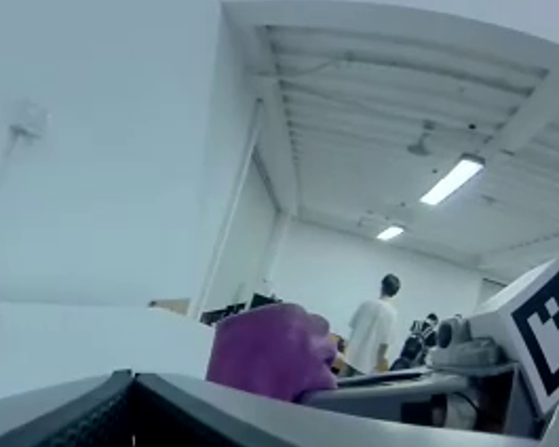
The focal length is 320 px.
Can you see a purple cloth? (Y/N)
Y
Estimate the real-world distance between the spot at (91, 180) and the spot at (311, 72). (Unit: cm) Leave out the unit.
220
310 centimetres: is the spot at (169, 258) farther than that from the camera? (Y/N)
N
